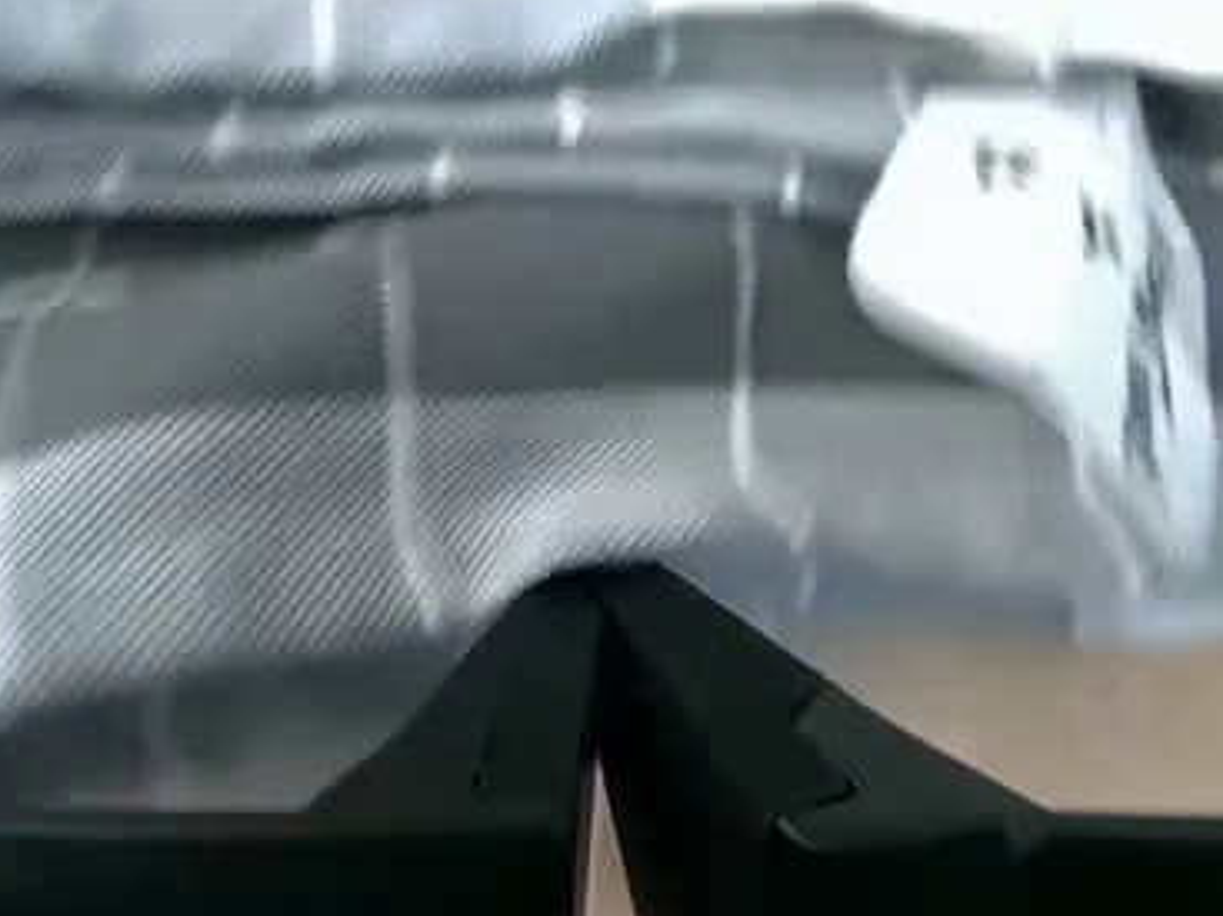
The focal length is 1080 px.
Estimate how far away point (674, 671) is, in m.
0.076
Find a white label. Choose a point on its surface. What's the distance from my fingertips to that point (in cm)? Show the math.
Where the fingertips would meet: pixel (605, 599), depth ≈ 11.0 cm
White label: pixel (1041, 241), depth ≈ 10.4 cm
Forward = object depth − fingertip depth = 10.4 − 11.0 = -0.6 cm
Right of the fingertips ≈ 4.2 cm
Down from the fingertips ≈ -3.6 cm
Total distance = √(forward² + right² + down²) = √((-0.6)² + 4.2² + (-3.6)²) = 5.6 cm
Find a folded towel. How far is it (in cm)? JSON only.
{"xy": [428, 551], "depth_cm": 9.4}
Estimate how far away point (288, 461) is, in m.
0.094
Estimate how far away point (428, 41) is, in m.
0.112
